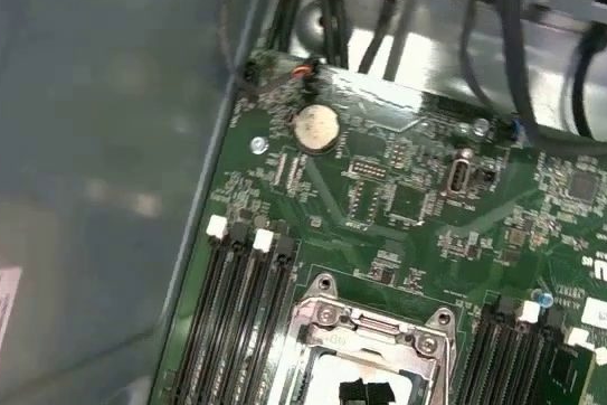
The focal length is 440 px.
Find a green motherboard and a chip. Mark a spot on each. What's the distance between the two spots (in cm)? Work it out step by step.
Green motherboard: at (394, 189), depth ≈ 20.2 cm
Chip: at (582, 187), depth ≈ 20.0 cm
Difference in the image plane ≈ 8.6 cm
Depth difference = 20.2 - 20.0 = 0.2 cm
Straight-line distance = sqrt(difference in the image plane^2 + depth difference^2) = sqrt(8.6^2 + 0.2^2) = 8.6 cm
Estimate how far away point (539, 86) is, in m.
0.21
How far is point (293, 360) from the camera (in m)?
0.20
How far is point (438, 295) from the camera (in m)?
0.20
